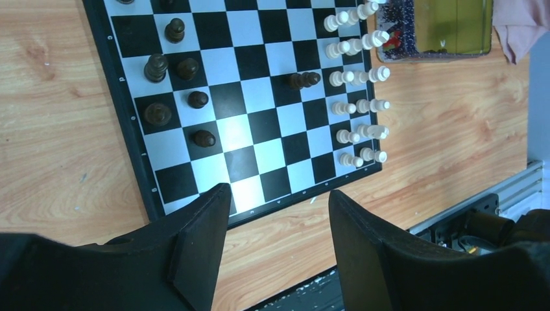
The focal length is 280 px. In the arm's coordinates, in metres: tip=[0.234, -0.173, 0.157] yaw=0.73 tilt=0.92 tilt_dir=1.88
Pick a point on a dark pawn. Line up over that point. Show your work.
Dark pawn: pixel (203, 137)
Spot straight below the gripper: (214, 168)
Offset right in the picture ≈ -0.014 m
Offset up in the picture ≈ 0.030 m
Picture right, in the arm's axes = (cos(yaw), sin(yaw)) = (cos(0.73), sin(0.73)) = (0.745, 0.667)
Picture up, in the arm's axes = (-sin(yaw), cos(yaw)) = (-0.667, 0.745)
Move = offset right · picture right + offset up · picture up = -0.014 · (0.745, 0.667) + 0.030 · (-0.667, 0.745) = (-0.030, 0.013) m
New position = tip + move = (0.234, -0.173) + (-0.030, 0.013) = (0.204, -0.160) m
Length of the move = √((-0.030)² + 0.013²) = 0.033 m
Lined up already (within 0.02 m)? 0.033 ≥ 0.02, so no
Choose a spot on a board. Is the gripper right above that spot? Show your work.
Board: pixel (255, 41)
Spot straight below the gripper: (214, 168)
Offset right in the picture ≈ 0.038 m
Offset up in the picture ≈ 0.124 m
Picture right, in the arm's axes = (cos(yaw), sin(yaw)) = (cos(0.73), sin(0.73)) = (0.745, 0.667)
Picture up, in the arm's axes = (-sin(yaw), cos(yaw)) = (-0.667, 0.745)
Move = offset right · picture right + offset up · picture up = 0.038 · (0.745, 0.667) + 0.124 · (-0.667, 0.745) = (-0.054, 0.118) m
New position = tip + move = (0.234, -0.173) + (-0.054, 0.118) = (0.180, -0.055) m
Length of the move = √((-0.054)² + 0.118²) = 0.130 m
Lined up (within 0.02 m)? 0.130 ≥ 0.02, so no
